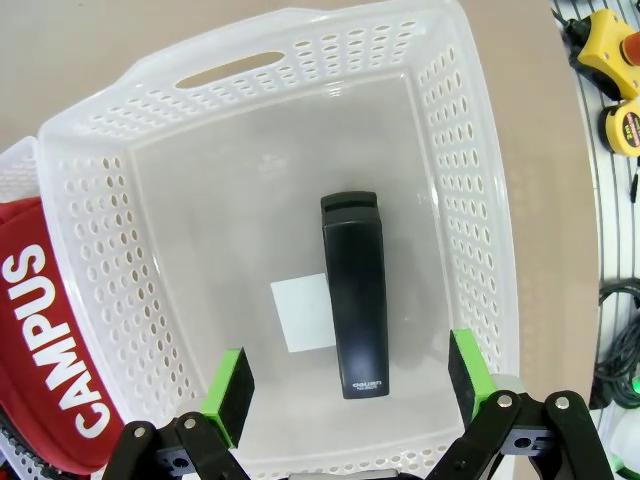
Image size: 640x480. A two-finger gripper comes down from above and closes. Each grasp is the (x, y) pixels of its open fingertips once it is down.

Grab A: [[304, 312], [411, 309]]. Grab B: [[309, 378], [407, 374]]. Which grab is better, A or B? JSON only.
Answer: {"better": "A", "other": "off_balance"}

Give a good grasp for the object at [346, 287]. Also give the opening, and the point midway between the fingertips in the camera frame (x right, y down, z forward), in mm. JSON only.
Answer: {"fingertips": [[314, 295], [399, 286]], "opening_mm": 51, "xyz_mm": [21, 27, 214]}

